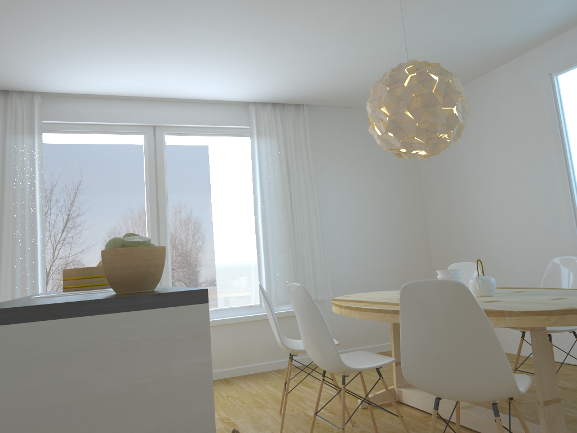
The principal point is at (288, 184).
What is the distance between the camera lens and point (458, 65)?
4672mm

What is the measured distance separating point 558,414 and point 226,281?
10.5 ft

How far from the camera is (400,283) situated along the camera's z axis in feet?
18.3

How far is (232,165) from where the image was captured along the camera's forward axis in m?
5.20

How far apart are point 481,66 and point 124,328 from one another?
172 inches

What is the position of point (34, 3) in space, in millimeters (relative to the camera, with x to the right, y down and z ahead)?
(-1557, -1112, 3060)

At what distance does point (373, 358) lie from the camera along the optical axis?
270 centimetres

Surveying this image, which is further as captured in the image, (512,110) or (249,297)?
(249,297)

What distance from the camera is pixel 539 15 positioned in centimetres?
379

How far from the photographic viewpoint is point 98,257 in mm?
4566

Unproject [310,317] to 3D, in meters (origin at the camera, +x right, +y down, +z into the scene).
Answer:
(0.11, 0.66, 2.49)

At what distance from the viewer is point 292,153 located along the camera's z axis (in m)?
5.31

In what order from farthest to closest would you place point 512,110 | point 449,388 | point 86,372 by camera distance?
1. point 512,110
2. point 449,388
3. point 86,372

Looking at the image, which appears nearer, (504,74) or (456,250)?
(504,74)

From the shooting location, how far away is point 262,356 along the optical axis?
4864 millimetres

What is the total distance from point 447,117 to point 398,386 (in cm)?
188

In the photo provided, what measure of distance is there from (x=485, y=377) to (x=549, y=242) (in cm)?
298

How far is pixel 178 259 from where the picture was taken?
4824mm

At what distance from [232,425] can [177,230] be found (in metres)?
2.11

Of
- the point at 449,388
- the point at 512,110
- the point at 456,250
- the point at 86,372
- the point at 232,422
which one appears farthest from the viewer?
the point at 456,250

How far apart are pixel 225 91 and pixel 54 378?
12.7 feet

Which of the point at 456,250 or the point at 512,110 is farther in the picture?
the point at 456,250

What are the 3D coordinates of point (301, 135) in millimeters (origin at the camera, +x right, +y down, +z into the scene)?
(137, -541, 5401)
